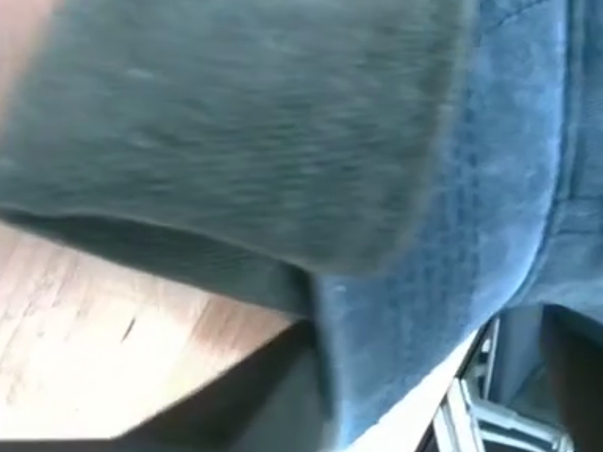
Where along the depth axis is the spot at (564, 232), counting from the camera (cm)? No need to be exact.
Estimated at 11 centimeters.

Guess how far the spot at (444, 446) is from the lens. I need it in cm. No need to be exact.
I'd say 26 centimeters.

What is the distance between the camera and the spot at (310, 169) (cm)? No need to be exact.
Depth: 8 centimeters.

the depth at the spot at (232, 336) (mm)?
147 millimeters, roughly.

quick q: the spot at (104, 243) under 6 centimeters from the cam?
no

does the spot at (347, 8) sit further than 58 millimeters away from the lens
yes

